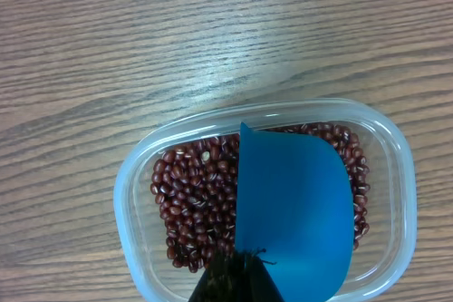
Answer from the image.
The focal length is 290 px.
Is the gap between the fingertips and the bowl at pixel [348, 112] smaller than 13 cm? yes
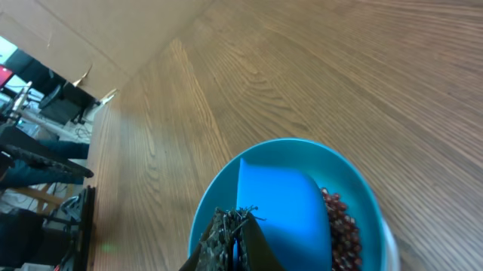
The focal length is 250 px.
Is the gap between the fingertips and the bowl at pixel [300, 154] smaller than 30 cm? yes
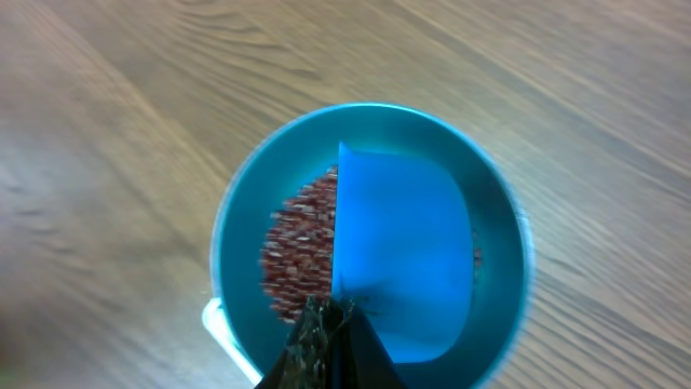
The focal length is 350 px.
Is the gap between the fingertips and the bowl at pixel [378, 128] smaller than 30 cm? yes
